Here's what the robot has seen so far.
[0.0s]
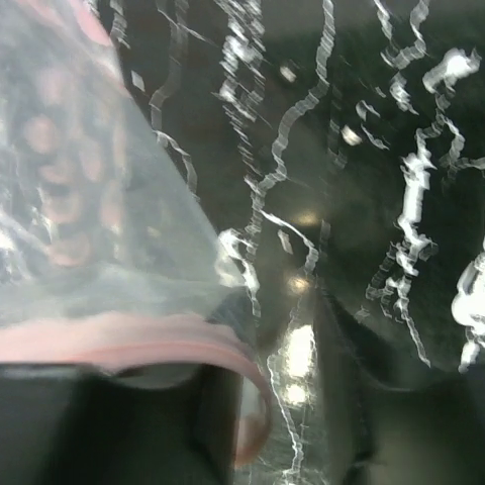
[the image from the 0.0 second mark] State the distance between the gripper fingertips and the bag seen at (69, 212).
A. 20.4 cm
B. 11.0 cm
A
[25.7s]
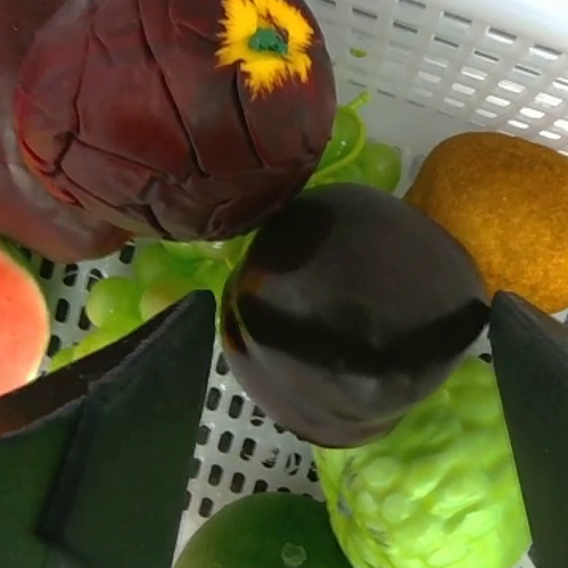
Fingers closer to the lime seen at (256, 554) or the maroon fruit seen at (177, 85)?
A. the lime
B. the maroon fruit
B
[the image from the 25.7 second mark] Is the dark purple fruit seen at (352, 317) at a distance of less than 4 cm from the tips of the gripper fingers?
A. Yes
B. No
A
